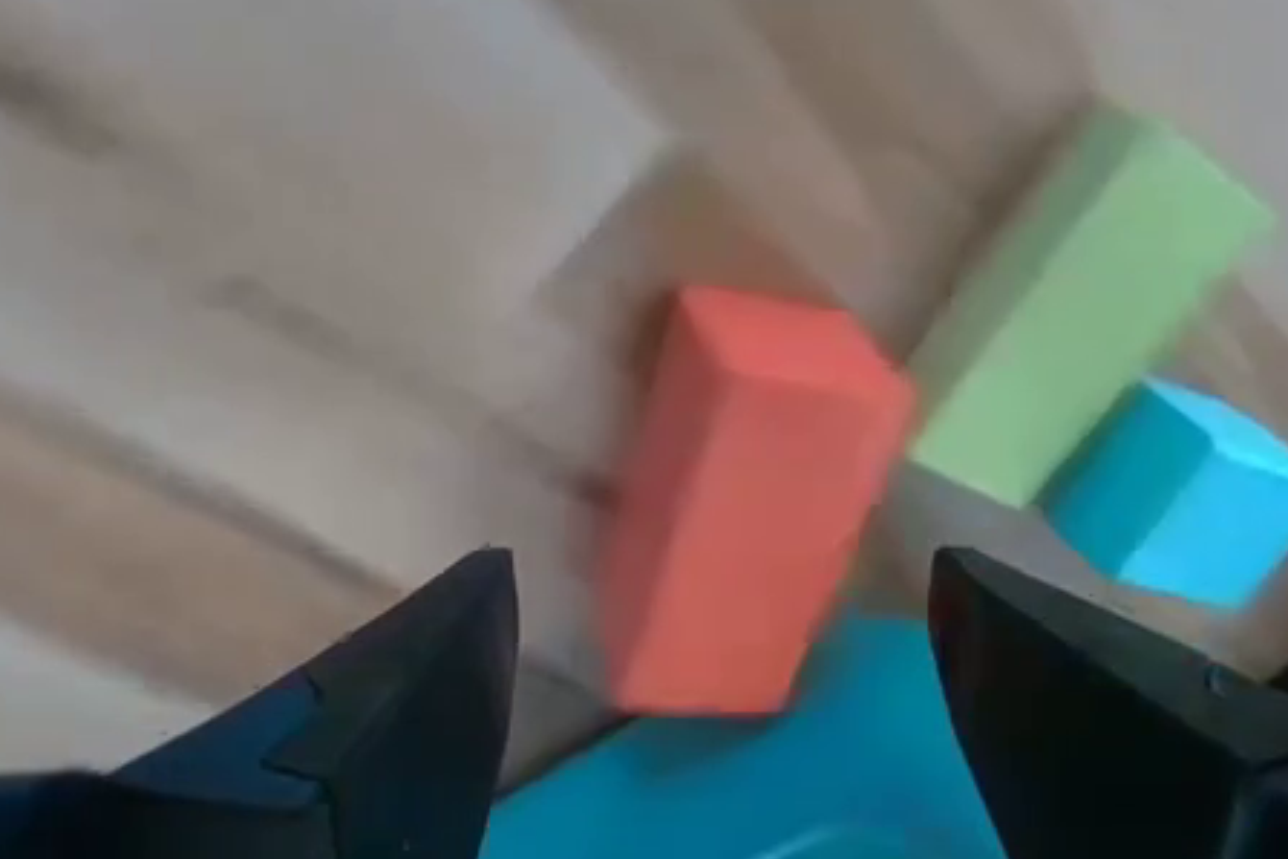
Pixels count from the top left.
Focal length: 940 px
For the green bar to get to the red block at (747,494), it must be dragged across the image to the left.
the on-screen vertical direction for getting the small blue cube at (1185,491) to the green bar is up
The direction the small blue cube at (1185,491) must move sideways to be horizontally centred in the image is left.
Toward the green bar, the red block at (747,494) must move in the image in this vertical direction: up.
